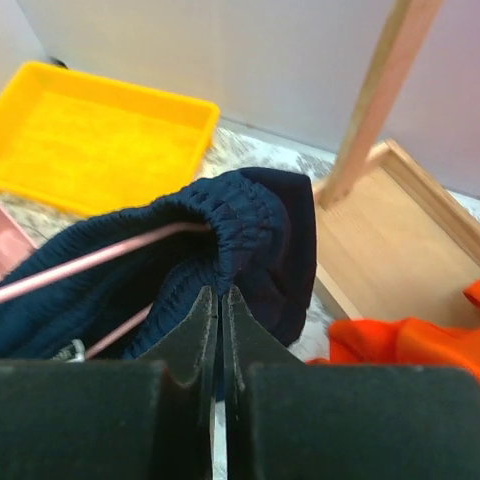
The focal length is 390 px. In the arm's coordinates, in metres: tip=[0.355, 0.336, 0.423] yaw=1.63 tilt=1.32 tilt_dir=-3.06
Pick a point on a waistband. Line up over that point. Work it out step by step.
Waistband: pixel (245, 235)
Where the gripper would land: (242, 391)
Offset right in the image ≈ 0.009 m
Offset up in the image ≈ 0.027 m
Image right, in the arm's axes = (cos(yaw), sin(yaw)) = (cos(1.63), sin(1.63)) = (-0.059, 0.998)
Image up, in the arm's axes = (-sin(yaw), cos(yaw)) = (-0.998, -0.059)
Move = offset right × image right + offset up × image up = 0.009 × (-0.059, 0.998) + 0.027 × (-0.998, -0.059) = (-0.027, 0.007) m
Goal = tip + move = (0.355, 0.336) + (-0.027, 0.007) = (0.328, 0.343) m
Length of the move = √((-0.027)² + 0.007²) = 0.028 m
Lined up before the move (within 0.02 m)? 0.028 ≥ 0.02, so no
